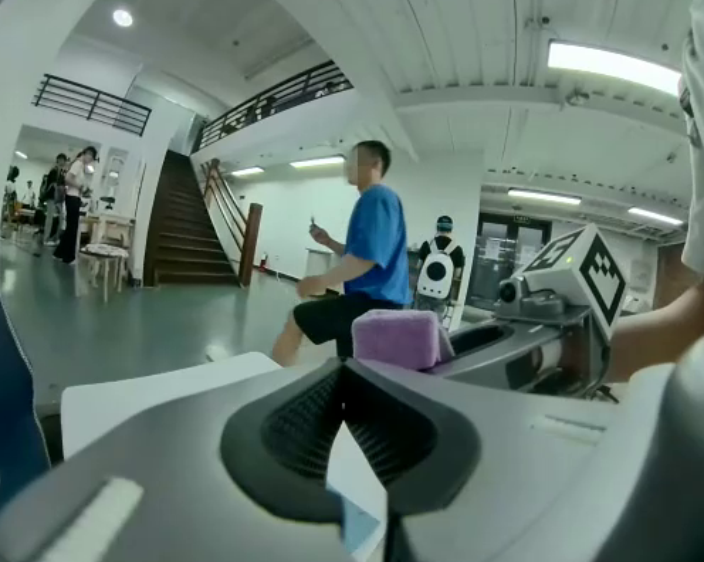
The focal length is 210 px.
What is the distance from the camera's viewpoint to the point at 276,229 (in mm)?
4387

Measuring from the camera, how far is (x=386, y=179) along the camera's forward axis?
10.681ft

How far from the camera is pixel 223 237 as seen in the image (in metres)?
3.720

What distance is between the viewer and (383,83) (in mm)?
1593

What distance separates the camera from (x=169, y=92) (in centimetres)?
353.3

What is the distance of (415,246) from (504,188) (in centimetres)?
224.2

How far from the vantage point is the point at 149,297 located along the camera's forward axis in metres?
1.695

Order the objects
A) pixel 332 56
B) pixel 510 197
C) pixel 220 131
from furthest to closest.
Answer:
1. pixel 220 131
2. pixel 510 197
3. pixel 332 56

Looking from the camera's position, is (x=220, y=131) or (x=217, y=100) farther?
(x=217, y=100)

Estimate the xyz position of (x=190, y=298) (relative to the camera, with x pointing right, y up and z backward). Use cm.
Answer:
(-176.5, -24.2, -202.3)

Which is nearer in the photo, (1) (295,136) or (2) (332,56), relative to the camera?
(2) (332,56)

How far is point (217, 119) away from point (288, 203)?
3.504 meters

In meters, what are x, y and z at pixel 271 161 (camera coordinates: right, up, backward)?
(-1.781, 2.644, -4.093)

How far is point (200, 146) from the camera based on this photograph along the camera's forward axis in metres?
4.678

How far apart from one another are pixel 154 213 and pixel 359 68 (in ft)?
8.670

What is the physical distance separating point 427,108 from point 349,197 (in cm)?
202.6

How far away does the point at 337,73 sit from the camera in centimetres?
244.0

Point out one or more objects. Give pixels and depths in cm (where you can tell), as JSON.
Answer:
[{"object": "notebook", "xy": [355, 524]}, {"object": "cloth", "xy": [398, 338], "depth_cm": 12.7}]
